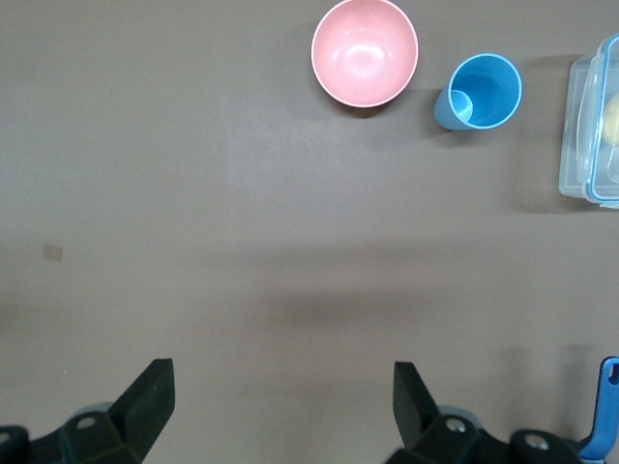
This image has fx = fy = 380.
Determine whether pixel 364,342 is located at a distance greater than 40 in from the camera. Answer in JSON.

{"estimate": false}

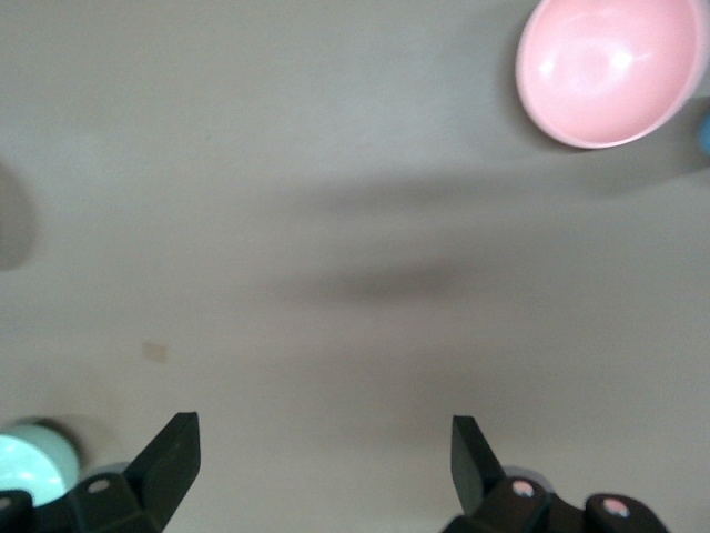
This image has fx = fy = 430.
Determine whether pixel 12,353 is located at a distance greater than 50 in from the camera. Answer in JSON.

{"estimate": false}

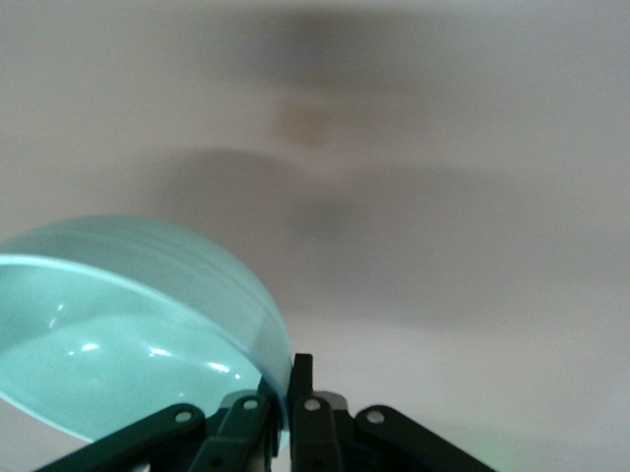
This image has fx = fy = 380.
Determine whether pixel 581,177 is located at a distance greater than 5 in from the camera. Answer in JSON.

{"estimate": true}

